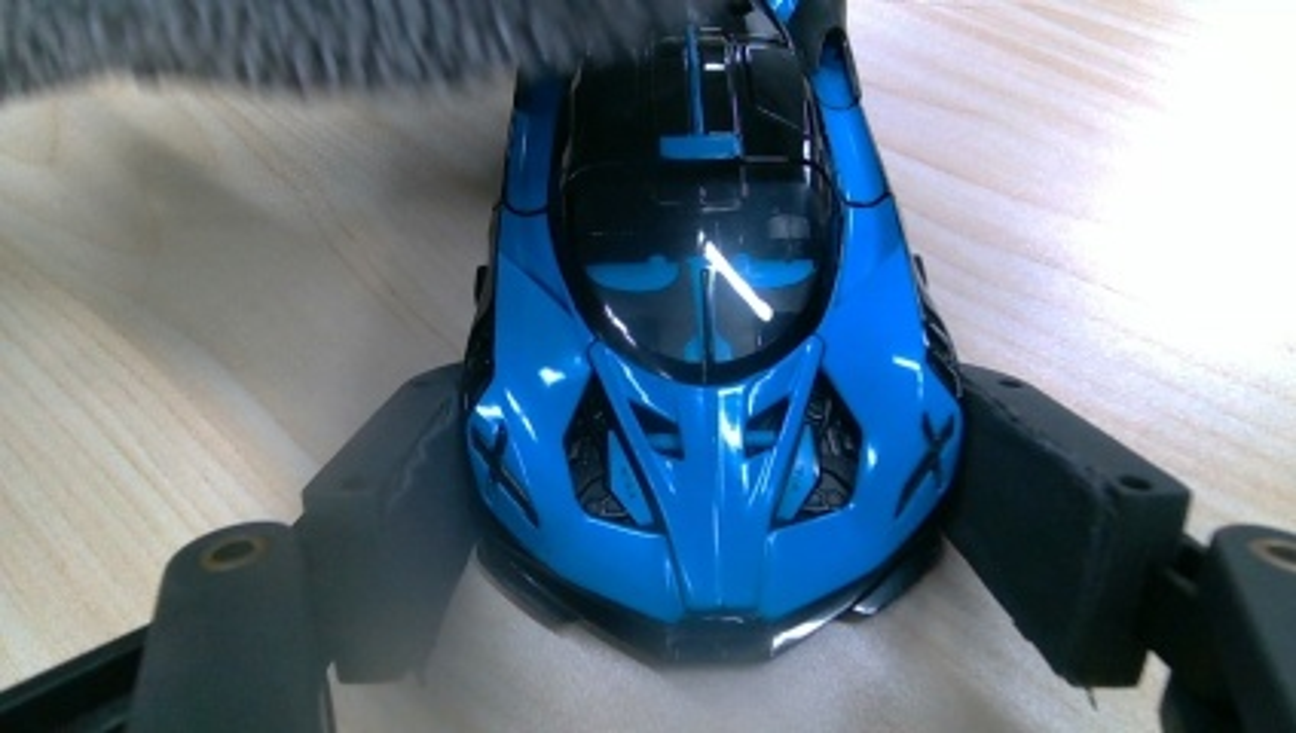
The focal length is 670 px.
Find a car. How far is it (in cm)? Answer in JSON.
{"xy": [713, 419], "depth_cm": 7.4}
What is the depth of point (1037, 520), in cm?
6.9
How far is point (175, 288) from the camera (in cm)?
12.5
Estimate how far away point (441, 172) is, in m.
0.140
